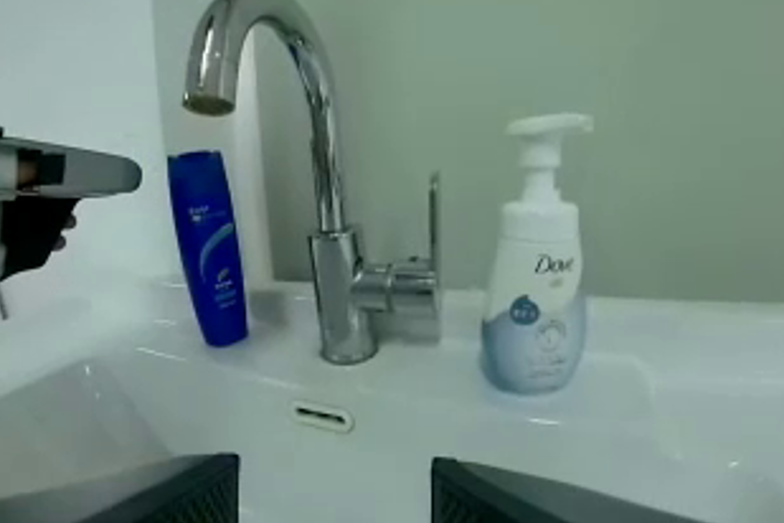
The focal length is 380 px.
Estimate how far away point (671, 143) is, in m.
0.308
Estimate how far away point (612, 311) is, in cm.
24.9
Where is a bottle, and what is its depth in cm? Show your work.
Location: (534, 318)
Opposite edges: (495, 251), (579, 254)
Size in pixels = √((579 - 495)² + (254 - 251)²) = 84 px
Real size ≈ 4.8 cm
Distance from the camera = focal length × real size / size in pixels = 380 × 4.8 / 84 = 21.7 cm
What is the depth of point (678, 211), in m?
0.321
